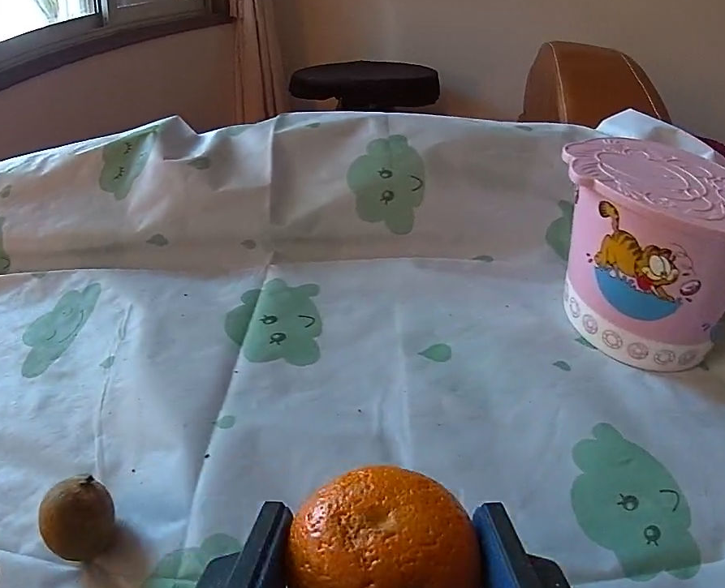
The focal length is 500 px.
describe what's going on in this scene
a gripper is at an orange on a table covered with a white cloth printed with smiling green clouds. a small brown round fruit sits on the left and a pink lidded garfield bucket is on the right. behind the table there's a dark round stool, a brown chair back and part of a window.

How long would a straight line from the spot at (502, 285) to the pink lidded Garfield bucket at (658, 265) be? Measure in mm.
Roughly 91 mm.

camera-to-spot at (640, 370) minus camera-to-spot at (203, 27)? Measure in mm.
Roughly -1634 mm.

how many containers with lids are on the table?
there's just one container with a lid.

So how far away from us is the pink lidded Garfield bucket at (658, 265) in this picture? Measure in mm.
Roughly 172 mm.

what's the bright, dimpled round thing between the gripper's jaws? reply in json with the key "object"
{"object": "orange"}

